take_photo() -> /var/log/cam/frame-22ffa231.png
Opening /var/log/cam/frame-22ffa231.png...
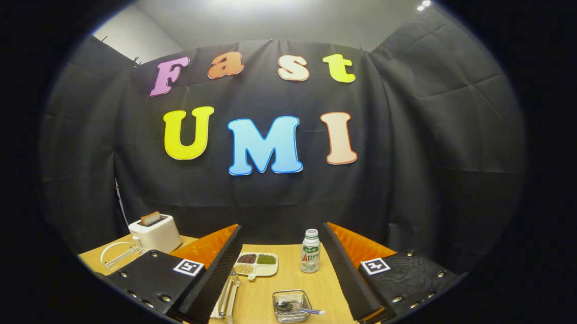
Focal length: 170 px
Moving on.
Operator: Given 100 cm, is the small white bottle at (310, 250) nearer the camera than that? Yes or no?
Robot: yes
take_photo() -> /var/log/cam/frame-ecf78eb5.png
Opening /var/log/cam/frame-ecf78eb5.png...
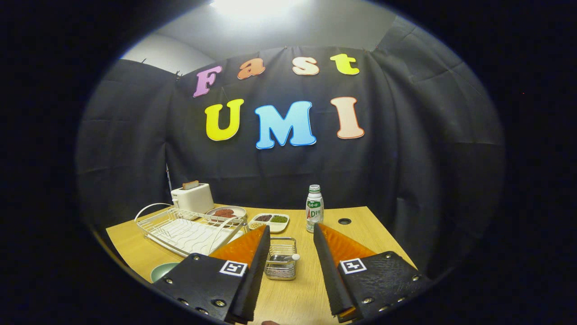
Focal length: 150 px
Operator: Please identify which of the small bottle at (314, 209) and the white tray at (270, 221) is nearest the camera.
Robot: the small bottle
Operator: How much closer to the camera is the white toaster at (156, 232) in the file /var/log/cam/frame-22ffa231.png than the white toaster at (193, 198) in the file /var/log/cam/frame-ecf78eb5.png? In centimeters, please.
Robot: 16.0 cm
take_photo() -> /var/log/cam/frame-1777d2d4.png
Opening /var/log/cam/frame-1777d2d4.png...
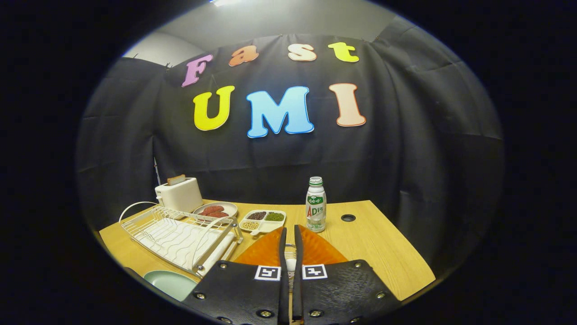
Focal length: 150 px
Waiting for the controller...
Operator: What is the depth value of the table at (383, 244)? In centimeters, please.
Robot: roughly 29.5 cm
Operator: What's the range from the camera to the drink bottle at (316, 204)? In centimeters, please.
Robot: roughly 39.3 cm
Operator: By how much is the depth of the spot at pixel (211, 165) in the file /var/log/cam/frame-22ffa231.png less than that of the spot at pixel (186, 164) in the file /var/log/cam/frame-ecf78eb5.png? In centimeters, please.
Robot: 15.4 cm
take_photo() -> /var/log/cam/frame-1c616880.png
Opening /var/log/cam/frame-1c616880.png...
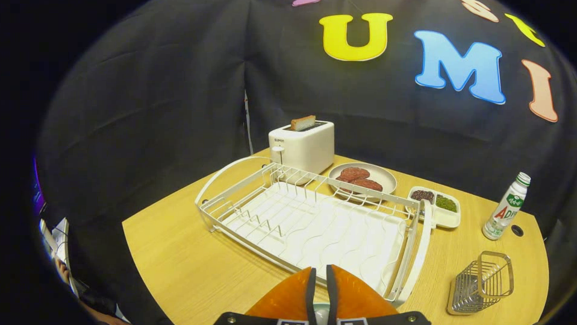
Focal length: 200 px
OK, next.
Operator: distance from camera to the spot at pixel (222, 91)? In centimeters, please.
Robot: roughly 93.3 cm
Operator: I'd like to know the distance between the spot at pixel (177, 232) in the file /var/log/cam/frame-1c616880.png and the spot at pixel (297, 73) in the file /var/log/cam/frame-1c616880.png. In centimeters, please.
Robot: roughly 83.8 cm
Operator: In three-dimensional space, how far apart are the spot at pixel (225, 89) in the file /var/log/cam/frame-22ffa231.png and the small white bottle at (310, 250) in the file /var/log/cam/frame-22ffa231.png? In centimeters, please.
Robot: roughly 89.6 cm
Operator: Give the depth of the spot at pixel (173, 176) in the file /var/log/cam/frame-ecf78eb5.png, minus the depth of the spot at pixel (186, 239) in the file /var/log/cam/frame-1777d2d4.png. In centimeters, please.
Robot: 59.8 cm
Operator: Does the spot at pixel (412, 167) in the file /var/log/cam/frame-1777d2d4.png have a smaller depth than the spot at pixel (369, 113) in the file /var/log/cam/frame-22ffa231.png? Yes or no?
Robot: yes
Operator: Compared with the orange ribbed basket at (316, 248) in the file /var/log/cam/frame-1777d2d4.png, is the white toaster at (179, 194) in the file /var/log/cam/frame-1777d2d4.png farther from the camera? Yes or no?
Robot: yes
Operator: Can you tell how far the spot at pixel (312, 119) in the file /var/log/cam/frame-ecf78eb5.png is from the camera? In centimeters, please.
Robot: roughly 78.7 cm
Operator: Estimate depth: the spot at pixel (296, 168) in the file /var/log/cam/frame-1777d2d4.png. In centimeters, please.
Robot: roughly 75.6 cm
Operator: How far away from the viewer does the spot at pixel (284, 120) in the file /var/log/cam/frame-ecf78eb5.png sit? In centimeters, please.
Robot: roughly 80.8 cm
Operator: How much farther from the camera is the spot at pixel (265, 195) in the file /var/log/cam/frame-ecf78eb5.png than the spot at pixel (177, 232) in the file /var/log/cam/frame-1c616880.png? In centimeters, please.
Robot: 46.3 cm
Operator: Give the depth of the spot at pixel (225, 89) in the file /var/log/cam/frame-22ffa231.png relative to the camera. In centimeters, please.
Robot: roughly 76.2 cm
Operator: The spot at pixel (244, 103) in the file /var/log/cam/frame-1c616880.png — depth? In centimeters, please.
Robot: roughly 106.6 cm
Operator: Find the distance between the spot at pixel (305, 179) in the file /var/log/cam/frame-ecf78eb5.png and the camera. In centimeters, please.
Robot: roughly 82.7 cm
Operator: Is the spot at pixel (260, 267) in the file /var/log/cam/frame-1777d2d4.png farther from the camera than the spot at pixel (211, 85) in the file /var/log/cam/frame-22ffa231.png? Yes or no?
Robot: no
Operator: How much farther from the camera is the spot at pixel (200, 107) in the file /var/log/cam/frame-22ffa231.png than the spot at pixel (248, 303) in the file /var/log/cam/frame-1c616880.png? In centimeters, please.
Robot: 52.6 cm
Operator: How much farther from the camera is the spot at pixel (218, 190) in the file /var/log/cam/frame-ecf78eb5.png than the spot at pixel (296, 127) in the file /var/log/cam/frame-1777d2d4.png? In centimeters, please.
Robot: 18.5 cm
